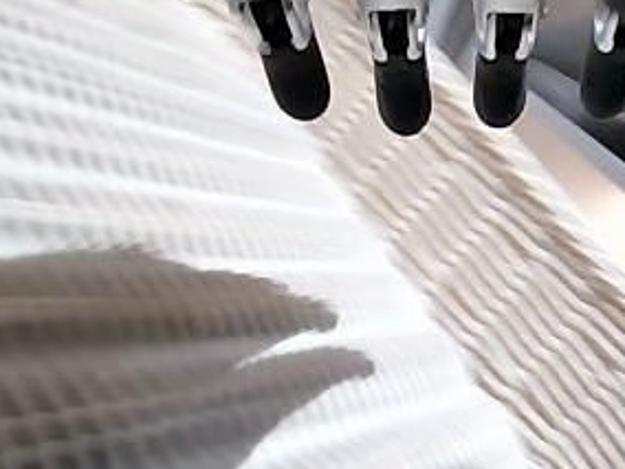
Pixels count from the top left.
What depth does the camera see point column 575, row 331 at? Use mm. 226
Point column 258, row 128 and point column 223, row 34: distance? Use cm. 5.8
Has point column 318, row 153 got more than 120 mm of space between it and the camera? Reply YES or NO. YES
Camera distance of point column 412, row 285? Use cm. 25.3
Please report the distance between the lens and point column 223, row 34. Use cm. 29.4
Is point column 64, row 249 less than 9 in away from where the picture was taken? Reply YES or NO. YES
